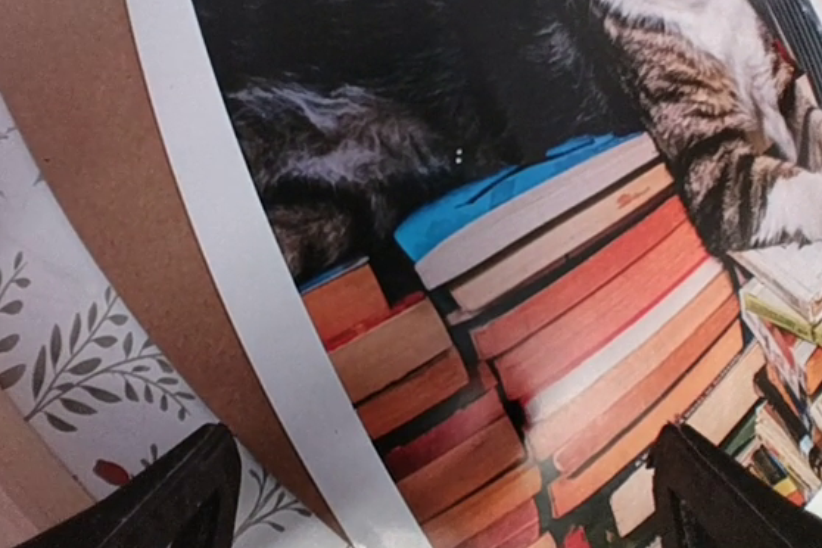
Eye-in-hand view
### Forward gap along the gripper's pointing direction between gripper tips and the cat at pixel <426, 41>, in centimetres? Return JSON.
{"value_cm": 7}

